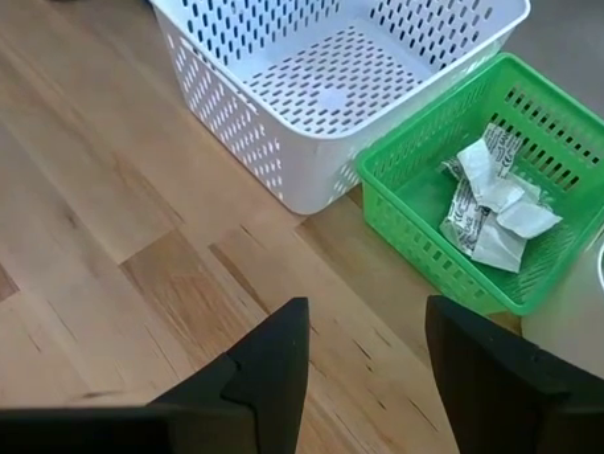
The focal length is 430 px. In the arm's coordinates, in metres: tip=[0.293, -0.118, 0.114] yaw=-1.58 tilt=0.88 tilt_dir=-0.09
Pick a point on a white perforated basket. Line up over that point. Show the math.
White perforated basket: pixel (305, 73)
Going straight down, the gripper lands at: (328, 395)
Gap right in the picture ≈ -0.021 m
Gap up in the picture ≈ 0.229 m
Picture right, in the arm's axes = (cos(yaw), sin(yaw)) = (cos(-1.58), sin(-1.58)) = (-0.009, -1.000)
Picture up, in the arm's axes = (-sin(yaw), cos(yaw)) = (1.000, -0.009)
Move = gap right · picture right + gap up · picture up = -0.021 · (-0.009, -1.000) + 0.229 · (1.000, -0.009) = (0.229, 0.019) m
Goal = tip + move = (0.293, -0.118) + (0.229, 0.019) = (0.522, -0.099) m
Distance to move = √(0.229² + 0.019²) = 0.230 m
Lined up before moving (within 0.02 m)? 0.230 ≥ 0.02, so no
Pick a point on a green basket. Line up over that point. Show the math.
Green basket: pixel (579, 159)
Going straight down, the gripper lands at: (328, 395)
Gap right in the picture ≈ 0.165 m
Gap up in the picture ≈ 0.149 m
Picture right, in the arm's axes = (cos(yaw), sin(yaw)) = (cos(-1.58), sin(-1.58)) = (-0.009, -1.000)
Picture up, in the arm's axes = (-sin(yaw), cos(yaw)) = (1.000, -0.009)
Move = gap right · picture right + gap up · picture up = 0.165 · (-0.009, -1.000) + 0.149 · (1.000, -0.009) = (0.148, -0.166) m
Goal = tip + move = (0.293, -0.118) + (0.148, -0.166) = (0.441, -0.284) m
Distance to move = √(0.148² + (-0.166)²) = 0.222 m
Lined up before moving (within 0.02 m)? 0.222 ≥ 0.02, so no
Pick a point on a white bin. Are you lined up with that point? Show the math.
White bin: pixel (599, 330)
Going straight down, the gripper lands at: (328, 395)
Gap right in the picture ≈ 0.119 m
Gap up in the picture ≈ 0.022 m
Picture right, in the arm's axes = (cos(yaw), sin(yaw)) = (cos(-1.58), sin(-1.58)) = (-0.009, -1.000)
Picture up, in the arm's axes = (-sin(yaw), cos(yaw)) = (1.000, -0.009)
Move = gap right · picture right + gap up · picture up = 0.119 · (-0.009, -1.000) + 0.022 · (1.000, -0.009) = (0.021, -0.119) m
Goal = tip + move = (0.293, -0.118) + (0.021, -0.119) = (0.314, -0.237) m
Distance to move = √(0.021² + (-0.119)²) = 0.121 m
Lined up (within 0.02 m)? 0.121 ≥ 0.02, so no
